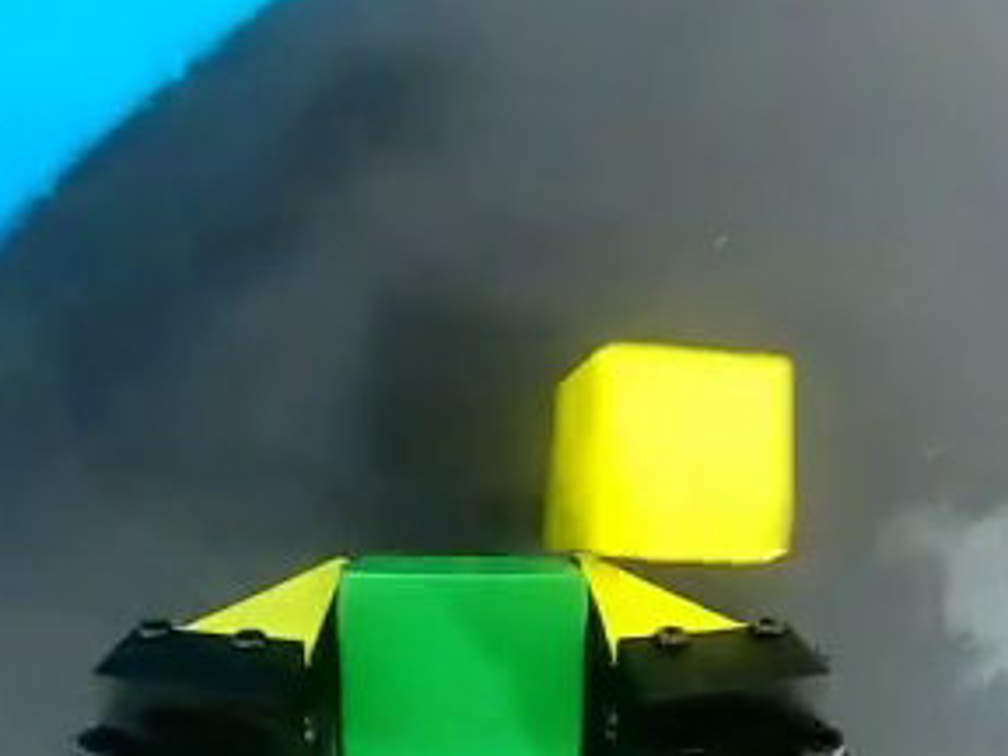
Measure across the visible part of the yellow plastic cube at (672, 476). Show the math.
Physical span ≈ 3.0 cm
Endpoints: (669, 560), (677, 346)
Span in pixels = √((677 - 669)² + (560 - 346)²) = 214 px
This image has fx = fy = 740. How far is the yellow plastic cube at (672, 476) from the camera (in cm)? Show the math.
Distance from the camera = focal length · physical span / span in pixels = 740 · 3.0 / 214 = 10.4 cm
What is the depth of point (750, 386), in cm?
10.1
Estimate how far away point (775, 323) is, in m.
0.135
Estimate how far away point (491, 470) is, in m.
0.123
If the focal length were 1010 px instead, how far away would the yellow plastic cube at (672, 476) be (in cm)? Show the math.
Distance from the camera = focal length · physical span / span in pixels = 1010 · 3.0 / 214 = 14.2 cm
